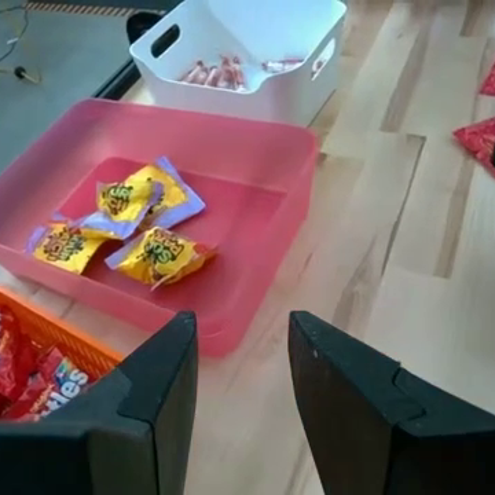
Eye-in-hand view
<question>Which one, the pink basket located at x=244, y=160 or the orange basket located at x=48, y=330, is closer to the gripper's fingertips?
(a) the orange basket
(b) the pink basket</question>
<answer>a</answer>
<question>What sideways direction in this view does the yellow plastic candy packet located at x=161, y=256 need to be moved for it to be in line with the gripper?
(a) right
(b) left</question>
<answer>a</answer>
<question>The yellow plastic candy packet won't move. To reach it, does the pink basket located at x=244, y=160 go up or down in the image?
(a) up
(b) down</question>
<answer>b</answer>
